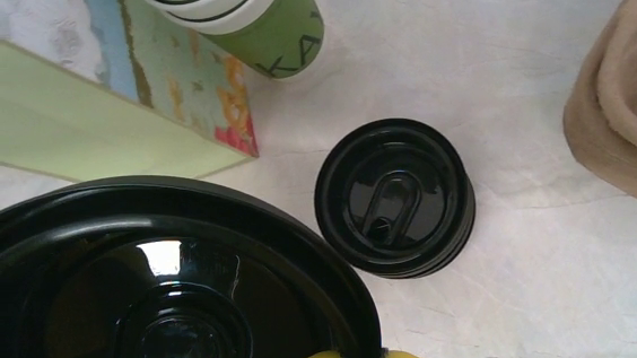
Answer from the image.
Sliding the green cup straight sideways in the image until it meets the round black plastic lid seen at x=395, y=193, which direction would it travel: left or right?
right

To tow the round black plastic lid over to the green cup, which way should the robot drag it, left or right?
left

